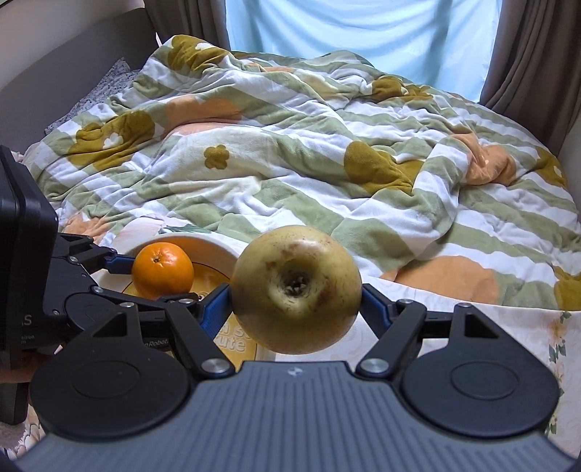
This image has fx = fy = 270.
If two balls were rolled at equal speed straight from the camera, one to the brown fruit seen at 295,284 and one to the small orange fruit seen at 162,271, which object would be hit later, the small orange fruit seen at 162,271 or the brown fruit seen at 295,284?
the small orange fruit

Was the camera aimed too far right to have the small orange fruit seen at 162,271 centred?
yes

Is it wrong to say the brown fruit seen at 295,284 isn't to the left of the small orange fruit seen at 162,271?
no

